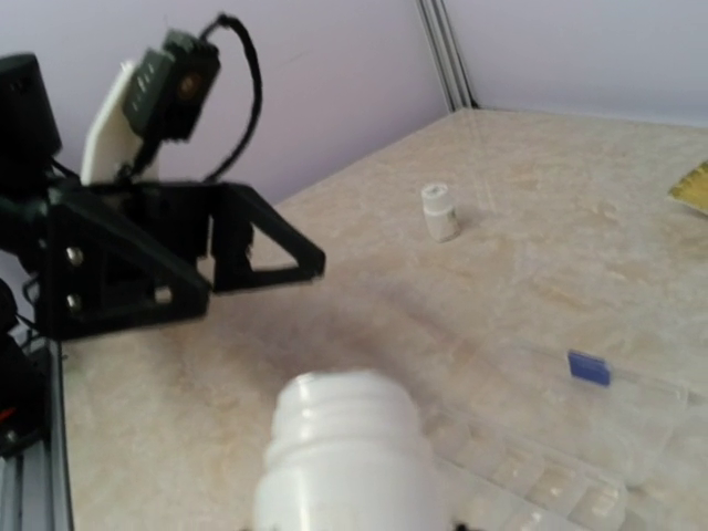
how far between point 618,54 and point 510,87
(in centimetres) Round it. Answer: 23 centimetres
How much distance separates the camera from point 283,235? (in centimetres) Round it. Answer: 30 centimetres
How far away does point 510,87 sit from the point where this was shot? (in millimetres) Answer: 848 millimetres
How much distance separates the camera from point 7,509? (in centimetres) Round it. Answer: 39 centimetres
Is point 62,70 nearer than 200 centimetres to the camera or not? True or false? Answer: true
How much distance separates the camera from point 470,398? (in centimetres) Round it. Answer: 34 centimetres
